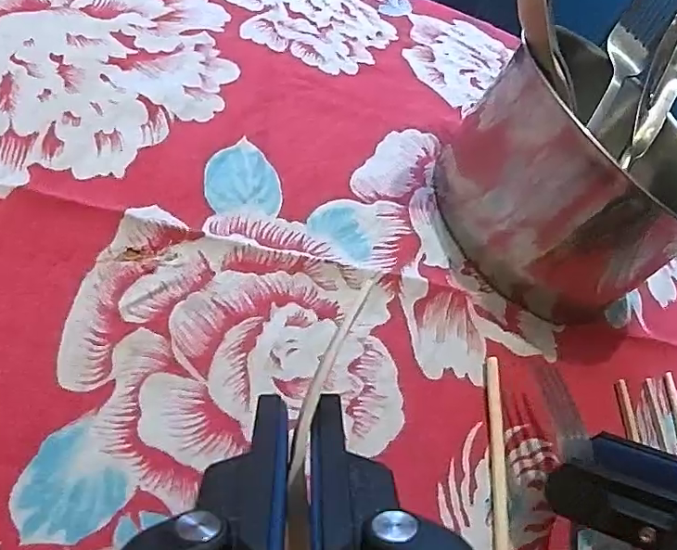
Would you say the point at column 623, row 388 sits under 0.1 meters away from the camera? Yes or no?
no
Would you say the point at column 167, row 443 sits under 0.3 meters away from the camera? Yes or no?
yes
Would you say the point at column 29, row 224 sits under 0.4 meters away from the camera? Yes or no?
yes
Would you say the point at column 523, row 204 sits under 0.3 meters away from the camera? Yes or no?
yes
